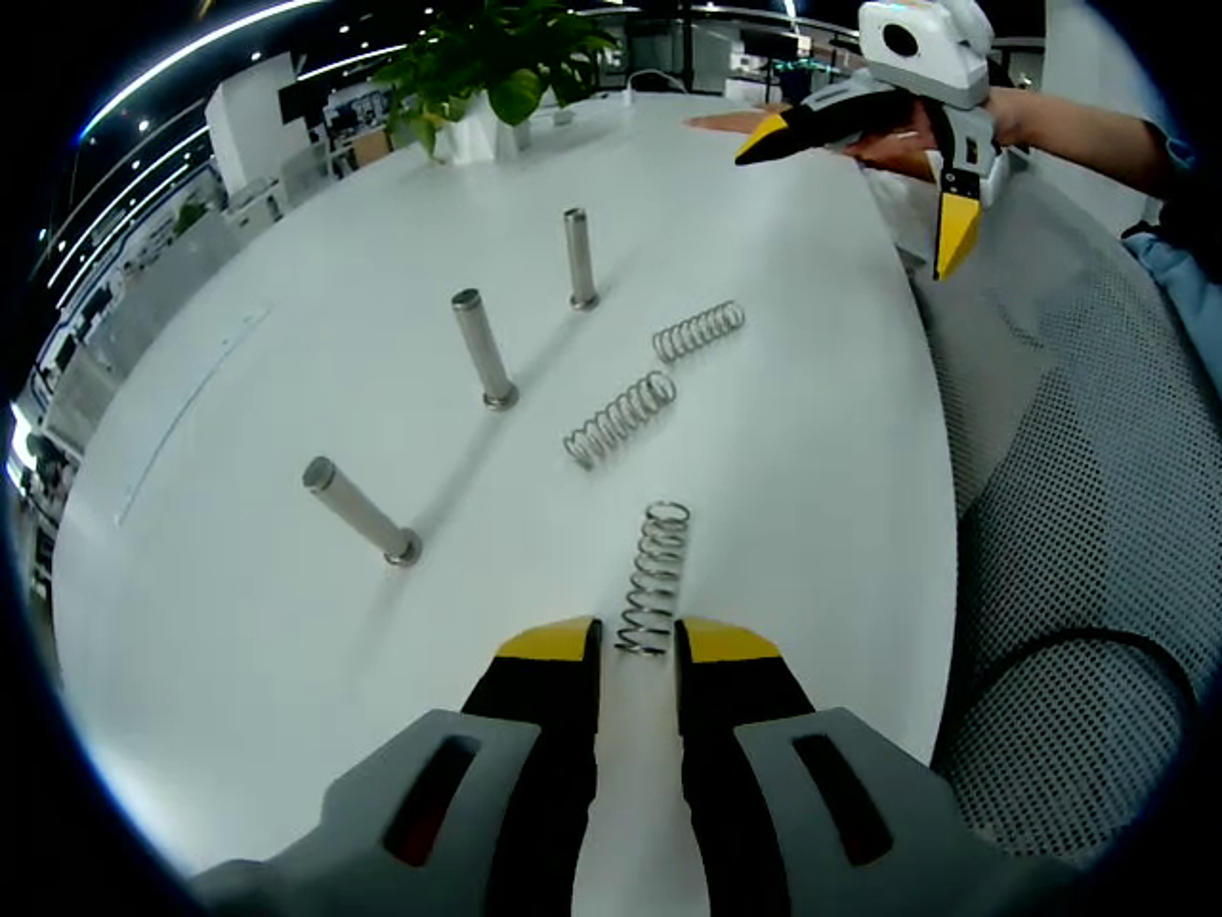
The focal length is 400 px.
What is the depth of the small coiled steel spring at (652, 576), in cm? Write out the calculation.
Real span ≈ 1.7 cm
Edge pixels: (632, 572), (679, 583)
Apparent span = √((679 − 632)² + (583 − 572)²) = 48 px
Depth = focal length × real span / apparent span = 400 × 1.7 / 48 = 14.2 cm
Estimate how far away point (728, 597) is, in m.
0.130
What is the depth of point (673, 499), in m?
0.154
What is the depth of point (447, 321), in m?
0.229
